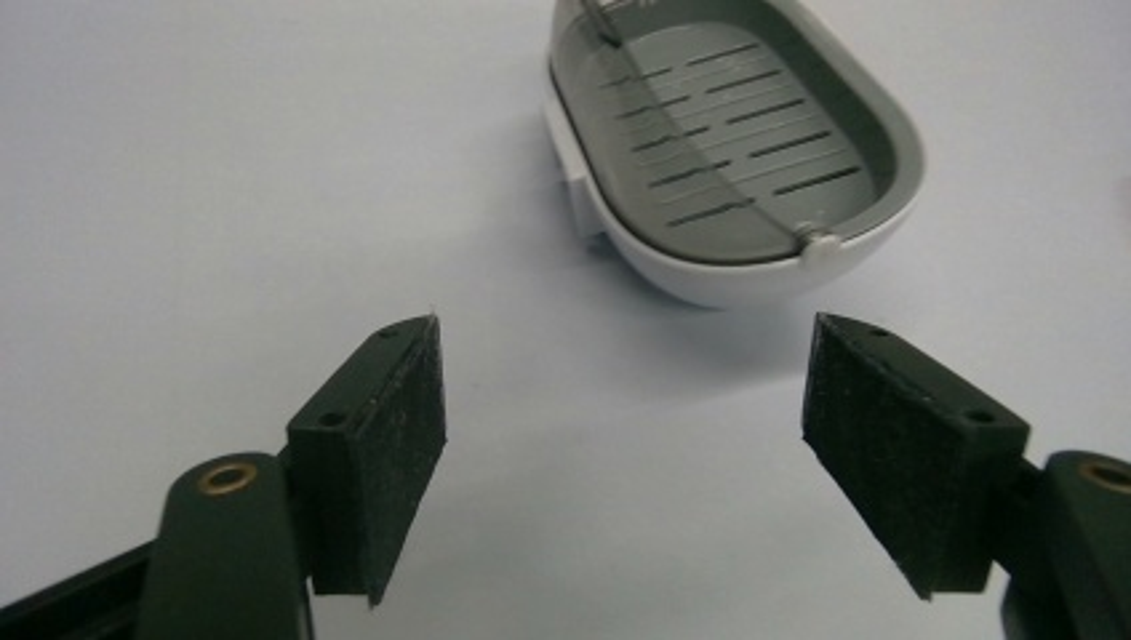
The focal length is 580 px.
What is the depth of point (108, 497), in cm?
12.4
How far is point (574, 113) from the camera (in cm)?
17.9
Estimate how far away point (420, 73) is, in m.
0.234
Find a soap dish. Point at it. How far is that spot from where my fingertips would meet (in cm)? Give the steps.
Where the fingertips would meet: at (618, 353), depth ≈ 11.2 cm
Soap dish: at (734, 142), depth ≈ 17.5 cm
Forward = object depth − fingertip depth = 17.5 − 11.2 = 6.3 cm
Right of the fingertips ≈ 4.2 cm
Down from the fingertips ≈ -6.0 cm
Distance = √(forward² + right² + down²) = √(6.3² + 4.2² + (-6.0)²) = 9.7 cm
